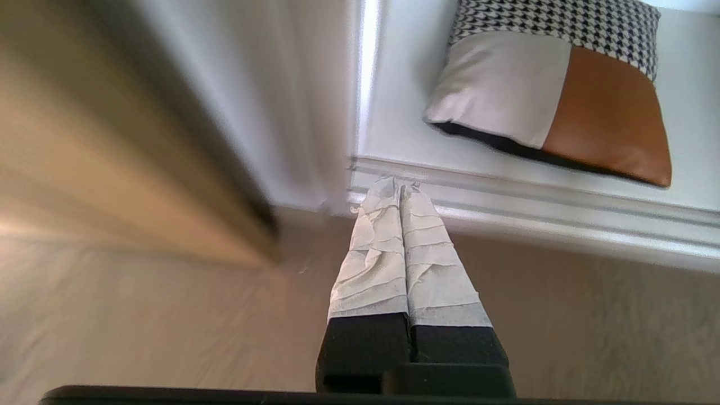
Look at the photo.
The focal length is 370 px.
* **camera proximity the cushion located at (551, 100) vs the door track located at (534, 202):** the cushion
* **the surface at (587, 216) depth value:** 701 millimetres
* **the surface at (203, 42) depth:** 298 millimetres
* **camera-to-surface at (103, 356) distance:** 653 millimetres
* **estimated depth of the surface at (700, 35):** 817 millimetres
